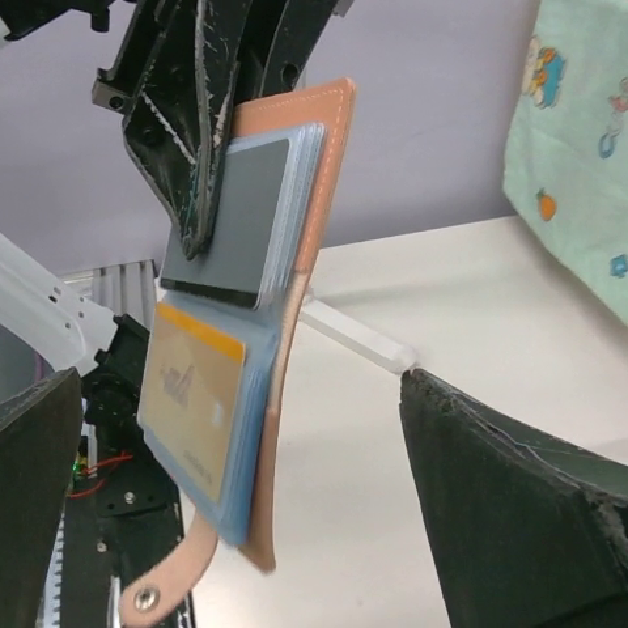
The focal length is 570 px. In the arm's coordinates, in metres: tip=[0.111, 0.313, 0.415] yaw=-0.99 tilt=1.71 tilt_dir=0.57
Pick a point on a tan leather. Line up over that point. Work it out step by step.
Tan leather: at (319, 104)
Spot straight below the gripper: (249, 456)
Gap right in the picture ≈ 0.027 m
Gap up in the picture ≈ 0.071 m
Picture right, in the arm's axes = (cos(yaw), sin(yaw)) = (cos(-0.99), sin(-0.99)) = (0.549, -0.836)
Picture up, in the arm's axes = (-sin(yaw), cos(yaw)) = (0.836, 0.549)
Move = gap right × picture right + gap up × picture up = 0.027 × (0.549, -0.836) + 0.071 × (0.836, 0.549) = (0.074, 0.016) m
Goal = tip + move = (0.111, 0.313) + (0.074, 0.016) = (0.185, 0.329) m
Distance to move = √(0.074² + 0.016²) = 0.076 m
Lined up before the move (within 0.02 m)? 0.076 ≥ 0.02, so no
